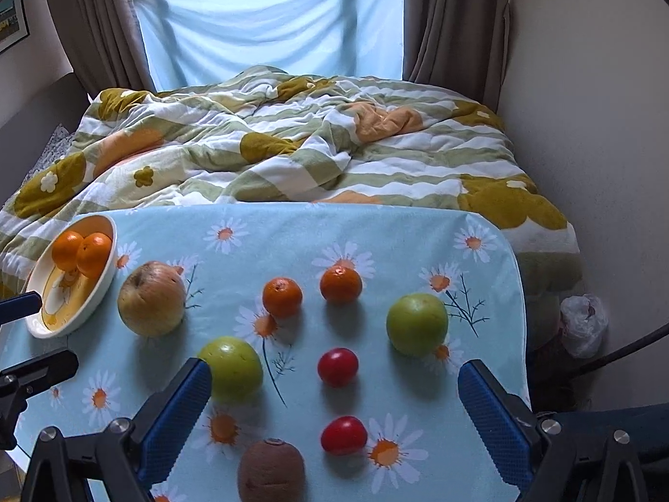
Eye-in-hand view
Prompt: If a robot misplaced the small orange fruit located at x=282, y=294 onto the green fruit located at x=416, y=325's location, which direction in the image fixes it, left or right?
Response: Left

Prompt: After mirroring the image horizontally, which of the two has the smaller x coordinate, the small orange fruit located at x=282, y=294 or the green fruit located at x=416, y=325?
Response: The green fruit

